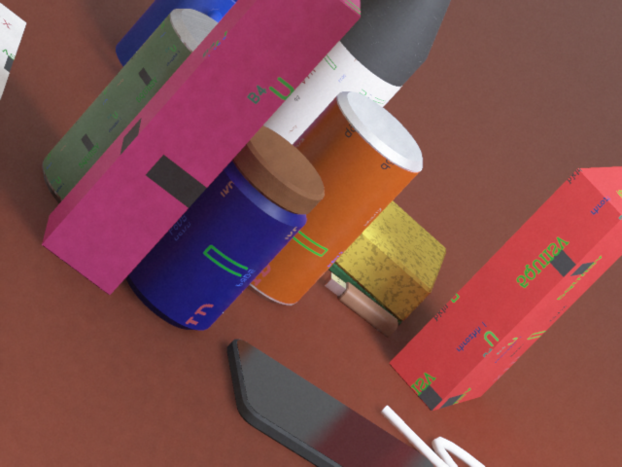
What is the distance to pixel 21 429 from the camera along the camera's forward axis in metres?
1.08

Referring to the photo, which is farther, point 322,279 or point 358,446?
point 322,279

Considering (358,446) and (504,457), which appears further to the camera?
(504,457)

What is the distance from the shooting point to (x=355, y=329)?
1474mm

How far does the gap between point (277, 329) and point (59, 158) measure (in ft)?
0.57

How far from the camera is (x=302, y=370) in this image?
1.37 meters

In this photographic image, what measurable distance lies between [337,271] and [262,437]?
274mm

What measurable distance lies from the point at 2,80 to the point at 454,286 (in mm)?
426

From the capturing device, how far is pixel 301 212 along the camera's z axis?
1.26 metres

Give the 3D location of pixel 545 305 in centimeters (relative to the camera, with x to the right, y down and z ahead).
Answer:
(14.4, 4.4, 145.1)

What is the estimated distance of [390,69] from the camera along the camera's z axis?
4.865ft

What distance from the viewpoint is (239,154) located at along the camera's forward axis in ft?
4.11

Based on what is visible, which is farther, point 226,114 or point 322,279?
point 322,279

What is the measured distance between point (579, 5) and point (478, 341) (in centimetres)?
137.0

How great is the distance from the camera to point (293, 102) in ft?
4.92

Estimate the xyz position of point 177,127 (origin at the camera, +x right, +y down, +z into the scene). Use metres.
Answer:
(-0.069, -0.054, 1.218)

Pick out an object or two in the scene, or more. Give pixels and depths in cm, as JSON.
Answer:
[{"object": "box", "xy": [518, 292], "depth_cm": 143.2}, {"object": "jar", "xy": [228, 233], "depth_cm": 125.5}]

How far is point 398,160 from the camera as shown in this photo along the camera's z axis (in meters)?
1.37
